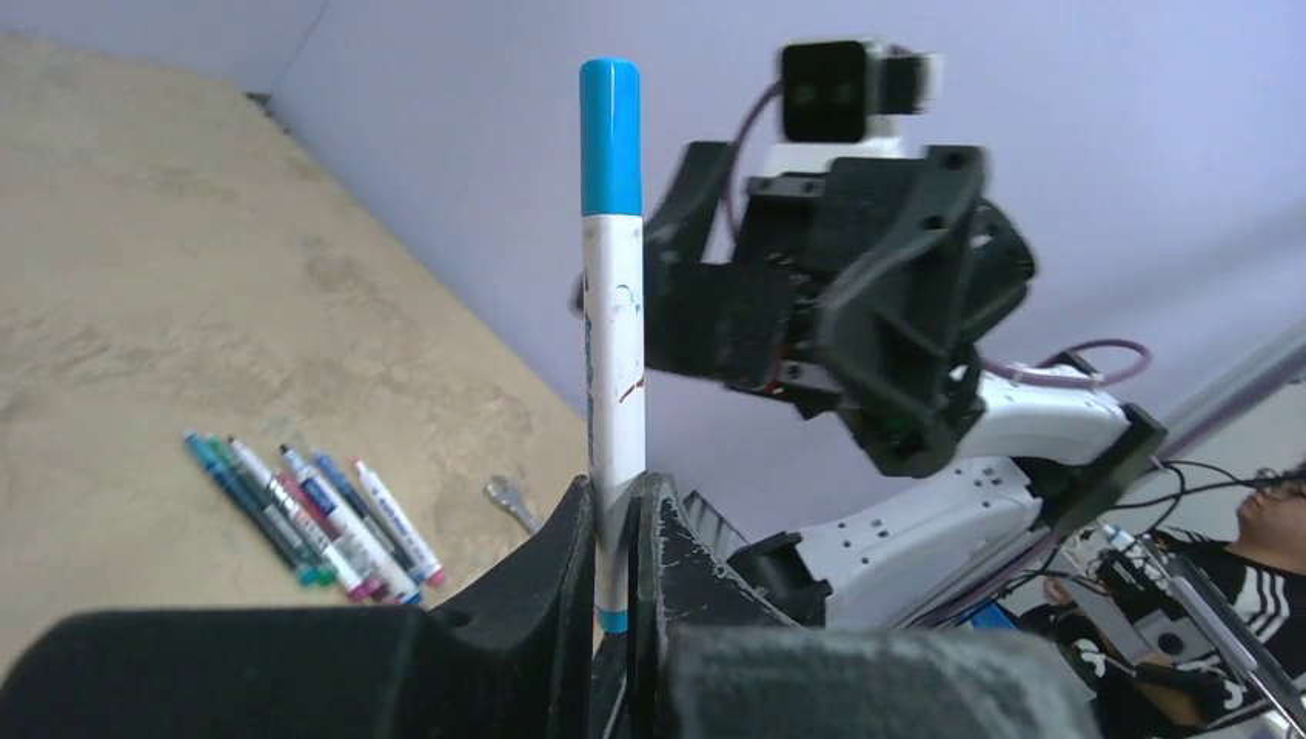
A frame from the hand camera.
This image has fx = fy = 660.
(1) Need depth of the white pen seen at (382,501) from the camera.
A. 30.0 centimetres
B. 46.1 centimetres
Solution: B
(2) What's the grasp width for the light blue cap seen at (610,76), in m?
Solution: 0.012 metres
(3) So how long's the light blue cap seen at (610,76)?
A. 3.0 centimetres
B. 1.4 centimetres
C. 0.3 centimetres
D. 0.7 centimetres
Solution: A
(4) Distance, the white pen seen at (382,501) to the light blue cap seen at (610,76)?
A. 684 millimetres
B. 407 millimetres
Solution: B
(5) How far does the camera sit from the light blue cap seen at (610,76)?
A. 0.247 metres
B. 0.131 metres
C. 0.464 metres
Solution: B
